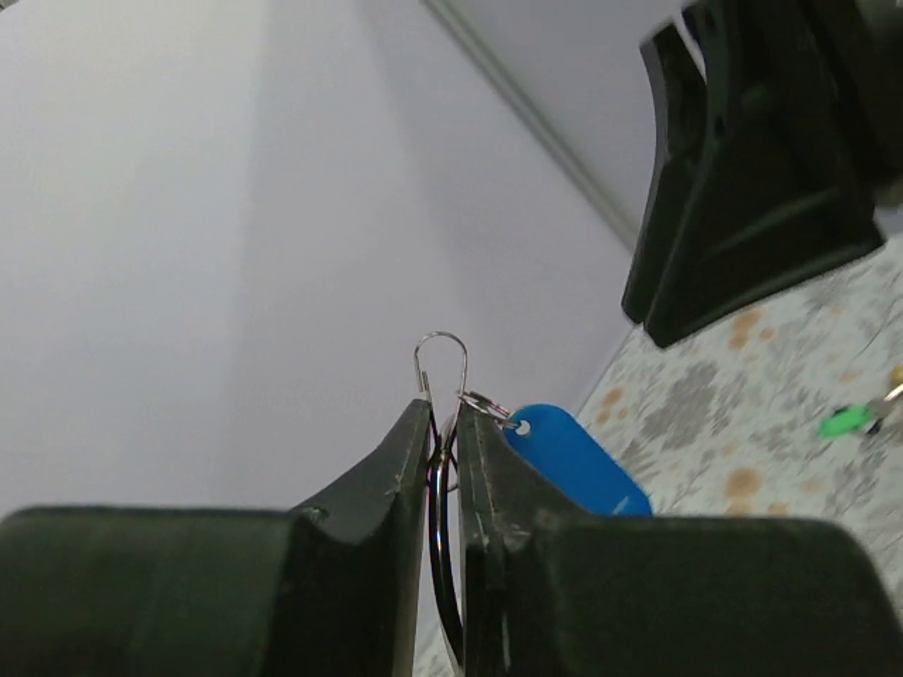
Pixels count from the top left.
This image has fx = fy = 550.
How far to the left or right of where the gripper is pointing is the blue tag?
right by 3.1cm
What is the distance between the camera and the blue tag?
13.6cm
